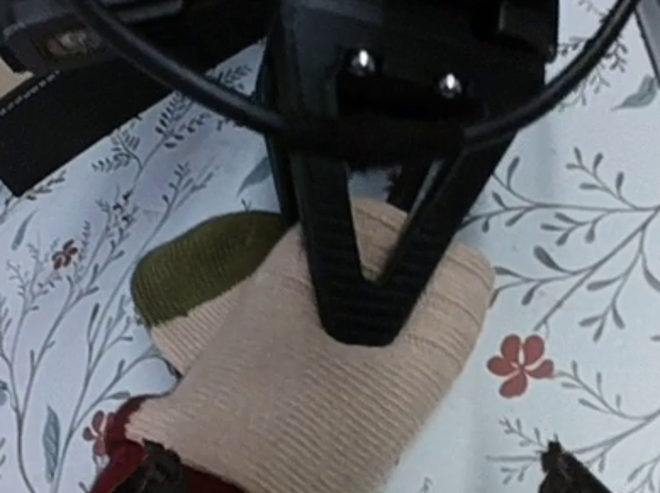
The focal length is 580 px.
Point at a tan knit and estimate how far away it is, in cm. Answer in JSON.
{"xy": [302, 419], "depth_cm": 11.2}
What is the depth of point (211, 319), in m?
0.161
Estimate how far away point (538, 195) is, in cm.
18.5
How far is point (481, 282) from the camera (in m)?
0.144
